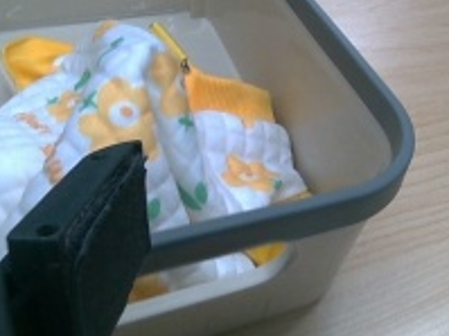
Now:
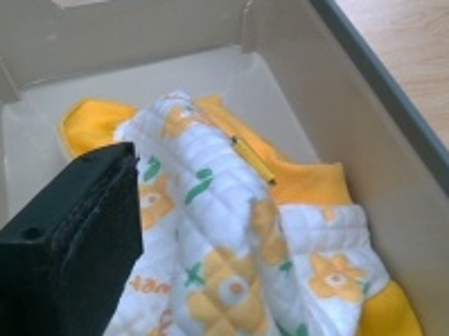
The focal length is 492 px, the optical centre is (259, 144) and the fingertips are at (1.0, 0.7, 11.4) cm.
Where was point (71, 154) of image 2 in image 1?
[13, 80]
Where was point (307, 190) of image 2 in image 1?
[230, 103]
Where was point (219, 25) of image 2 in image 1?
out of view
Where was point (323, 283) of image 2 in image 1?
[236, 177]
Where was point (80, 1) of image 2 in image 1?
out of view
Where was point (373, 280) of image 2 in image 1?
[287, 183]
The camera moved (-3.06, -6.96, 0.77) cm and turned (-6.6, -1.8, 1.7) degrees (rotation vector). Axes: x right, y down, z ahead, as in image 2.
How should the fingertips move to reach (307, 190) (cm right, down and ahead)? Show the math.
Match in image 1: (230, 103)
Lens distortion: small
With the camera's turn undone = (230, 103) rotated by (6.6, 1.8, -1.7) degrees = (243, 46)
Disparity in y = 46 − 190 = -144 px
Pixels from centre = 46 − 144 = -98 px
Depth = (focal length × move down − pixels from centre × move ahead) / disparity = (492 × (-6.96) − (-98) × 0.77) / (-144) = (-3424.32 − (-75.46)) / (-144) = -3348.86 / (-144) = 23.3 cm
Right of the camera = (x − centre x) × depth / focal length = (307 − 259) × 23.3 / 492 = 2.3 cm
Down from the camera = (y − centre y) × depth / focal length = (190 − 144) × 23.3 / 492 = 2.2 cm
Offset = (right, down, depth) − fingertips = (2.3, 2.2, 23.3) − (1.0, 0.7, 11.4) = (1.3, 1.5, 11.9) cm
Between the fingers? no
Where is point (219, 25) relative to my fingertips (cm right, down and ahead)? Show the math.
Match in image 1: out of view, so can't triangulate
Depth by eye ≈ 33.2 cm
Right of the camera = (x − centre x) × depth / focal length = (219 − 259) × 33.2 / 492 = -2.7 cm
Down from the camera = (y − centre y) × depth / focal length = (25 − 144) × 33.2 / 492 = -8.0 cm
Offset = (right, down, depth) − fingertips = (-2.7, -8.0, 33.2) − (1.0, 0.7, 11.4) = (-3.7, -8.7, 21.8) cm
Between the fingers? no
